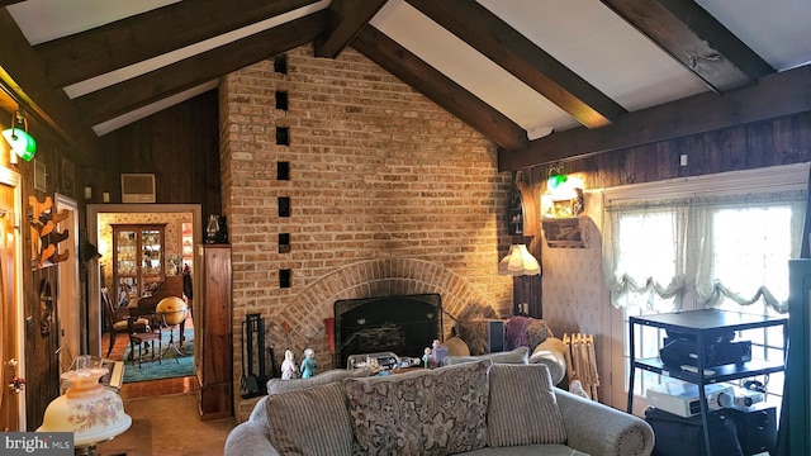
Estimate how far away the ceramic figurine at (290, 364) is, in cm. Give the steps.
Endpoints: (289, 349), (289, 380)
Actual size ≈ 25.1 cm
Apparent size = 380 − 349 = 31 px
Focal length ≈ 500 px
Distance = focal length × actual size / apparent size = 500 × 25.1 / 31 = 404.8 cm
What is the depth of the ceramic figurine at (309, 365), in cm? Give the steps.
Endpoints: (312, 348), (303, 379)
Actual size ≈ 24.8 cm
Apparent size = √((312 − 303)² + (379 − 348)²) = 32 px
Distance = focal length × actual size / apparent size = 500 × 24.8 / 32 = 387.5 cm
